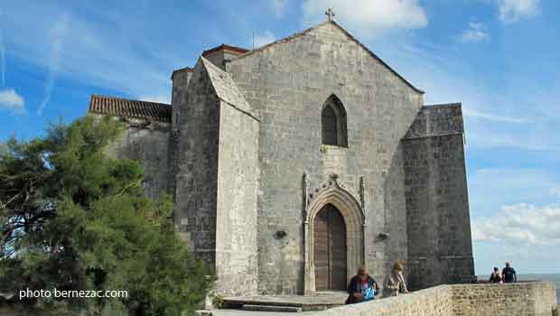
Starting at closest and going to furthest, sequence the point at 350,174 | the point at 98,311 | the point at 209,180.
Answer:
1. the point at 98,311
2. the point at 209,180
3. the point at 350,174

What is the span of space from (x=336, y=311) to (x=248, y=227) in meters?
7.78

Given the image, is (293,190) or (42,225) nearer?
(42,225)

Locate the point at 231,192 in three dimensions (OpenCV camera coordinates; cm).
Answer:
(-132, 95, 1400)

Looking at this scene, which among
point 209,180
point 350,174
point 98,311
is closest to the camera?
point 98,311

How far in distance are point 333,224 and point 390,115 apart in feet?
14.7

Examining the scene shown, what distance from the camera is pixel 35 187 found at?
9.45 meters

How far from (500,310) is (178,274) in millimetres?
9681

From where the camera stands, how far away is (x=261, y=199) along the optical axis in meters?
15.4

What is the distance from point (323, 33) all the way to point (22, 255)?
1225 cm

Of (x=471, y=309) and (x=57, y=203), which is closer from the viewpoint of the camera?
(x=57, y=203)

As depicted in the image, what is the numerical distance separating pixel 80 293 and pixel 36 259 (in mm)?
937

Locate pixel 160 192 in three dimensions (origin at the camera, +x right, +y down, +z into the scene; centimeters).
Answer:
(-352, 102, 1512)

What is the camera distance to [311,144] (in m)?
16.6

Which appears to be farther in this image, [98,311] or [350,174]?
[350,174]

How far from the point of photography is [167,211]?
10.7 metres

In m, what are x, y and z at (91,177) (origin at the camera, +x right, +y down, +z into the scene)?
(-3.49, 0.36, 9.52)

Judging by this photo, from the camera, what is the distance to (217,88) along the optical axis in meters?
14.1

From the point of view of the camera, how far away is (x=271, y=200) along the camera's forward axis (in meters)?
15.6

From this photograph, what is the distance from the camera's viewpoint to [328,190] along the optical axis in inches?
648

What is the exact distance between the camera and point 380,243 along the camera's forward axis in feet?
55.3

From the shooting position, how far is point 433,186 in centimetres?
1759

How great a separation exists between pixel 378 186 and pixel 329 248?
2765 millimetres
